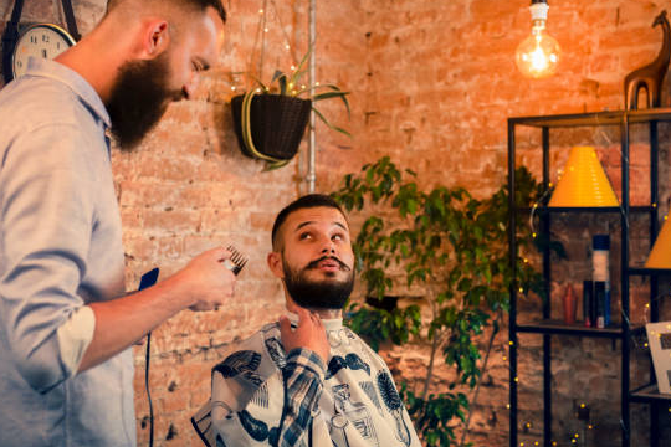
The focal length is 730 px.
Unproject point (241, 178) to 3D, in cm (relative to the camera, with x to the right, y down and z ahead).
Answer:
(-40, -19, 312)

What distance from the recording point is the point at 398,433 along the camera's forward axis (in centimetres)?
210

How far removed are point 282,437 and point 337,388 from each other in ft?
1.28

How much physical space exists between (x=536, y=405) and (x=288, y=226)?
1.94 m

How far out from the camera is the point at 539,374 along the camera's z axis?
355 centimetres

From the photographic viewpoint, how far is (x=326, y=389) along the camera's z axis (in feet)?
6.57

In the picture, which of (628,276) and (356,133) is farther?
(356,133)

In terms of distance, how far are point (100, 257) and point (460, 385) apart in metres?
2.80

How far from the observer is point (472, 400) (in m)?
3.72

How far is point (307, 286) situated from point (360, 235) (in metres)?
1.46

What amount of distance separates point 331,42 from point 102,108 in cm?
257

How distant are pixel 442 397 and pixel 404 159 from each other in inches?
52.0

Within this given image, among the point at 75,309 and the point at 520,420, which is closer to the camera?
the point at 75,309

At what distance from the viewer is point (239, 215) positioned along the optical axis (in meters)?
3.10

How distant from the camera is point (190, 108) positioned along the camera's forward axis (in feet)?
9.43

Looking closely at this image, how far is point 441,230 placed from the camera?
3.63 m

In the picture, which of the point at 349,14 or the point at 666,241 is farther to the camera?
the point at 349,14

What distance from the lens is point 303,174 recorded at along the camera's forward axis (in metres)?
3.55

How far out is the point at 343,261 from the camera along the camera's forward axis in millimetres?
2148

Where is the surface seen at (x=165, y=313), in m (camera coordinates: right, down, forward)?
(-0.29, 0.16, 1.26)

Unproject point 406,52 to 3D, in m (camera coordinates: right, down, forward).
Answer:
(0.38, -0.92, 3.98)

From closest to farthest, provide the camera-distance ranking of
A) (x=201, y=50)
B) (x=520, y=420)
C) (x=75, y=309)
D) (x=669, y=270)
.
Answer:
(x=75, y=309), (x=201, y=50), (x=669, y=270), (x=520, y=420)

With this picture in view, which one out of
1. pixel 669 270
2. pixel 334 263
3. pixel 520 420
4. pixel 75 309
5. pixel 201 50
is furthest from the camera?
pixel 520 420
